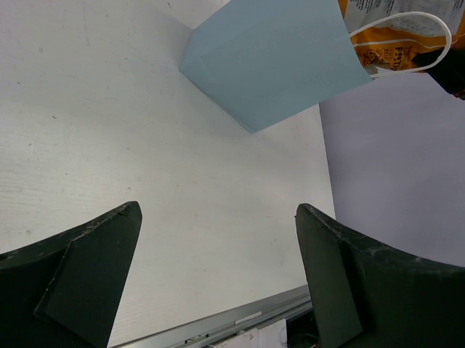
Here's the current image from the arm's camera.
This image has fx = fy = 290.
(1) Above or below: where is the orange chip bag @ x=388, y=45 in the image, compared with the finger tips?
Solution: above
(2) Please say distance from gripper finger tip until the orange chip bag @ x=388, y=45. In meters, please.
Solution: 0.399 meters
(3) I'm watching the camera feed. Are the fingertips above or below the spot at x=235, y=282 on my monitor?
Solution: above
